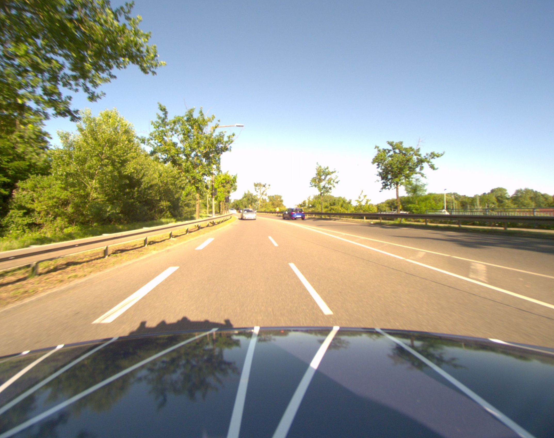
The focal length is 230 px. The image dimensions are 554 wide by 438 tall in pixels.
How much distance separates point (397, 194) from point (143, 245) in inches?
688

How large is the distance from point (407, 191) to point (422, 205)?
1714 mm

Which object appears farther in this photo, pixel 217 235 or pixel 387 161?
pixel 387 161

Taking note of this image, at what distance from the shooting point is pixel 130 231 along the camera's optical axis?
14279 mm

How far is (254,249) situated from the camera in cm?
922

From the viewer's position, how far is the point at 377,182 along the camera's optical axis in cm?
1876

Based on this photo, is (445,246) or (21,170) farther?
(21,170)

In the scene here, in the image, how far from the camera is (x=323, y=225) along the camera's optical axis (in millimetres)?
18549

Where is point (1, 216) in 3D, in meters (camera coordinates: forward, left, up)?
(11.81, 15.34, 0.12)

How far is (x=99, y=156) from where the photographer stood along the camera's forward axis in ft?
48.2

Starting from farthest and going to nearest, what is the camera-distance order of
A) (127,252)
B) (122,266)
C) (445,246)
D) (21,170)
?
(21,170)
(445,246)
(127,252)
(122,266)

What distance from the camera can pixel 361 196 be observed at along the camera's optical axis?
29.6 m

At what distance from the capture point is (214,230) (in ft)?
50.2

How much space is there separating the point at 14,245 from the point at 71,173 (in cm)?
591

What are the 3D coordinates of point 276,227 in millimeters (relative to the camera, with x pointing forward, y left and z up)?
(18084, 117, -634)

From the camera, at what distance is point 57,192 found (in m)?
12.4

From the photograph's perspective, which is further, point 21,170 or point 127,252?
point 21,170

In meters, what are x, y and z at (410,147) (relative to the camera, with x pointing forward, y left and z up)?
(17.61, -9.52, 5.15)

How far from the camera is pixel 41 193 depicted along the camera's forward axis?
1150cm

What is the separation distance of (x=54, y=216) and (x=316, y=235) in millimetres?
15587

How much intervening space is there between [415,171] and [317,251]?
13.9 meters

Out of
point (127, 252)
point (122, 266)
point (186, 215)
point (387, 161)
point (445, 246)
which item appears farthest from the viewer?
point (186, 215)

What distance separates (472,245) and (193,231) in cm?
1340
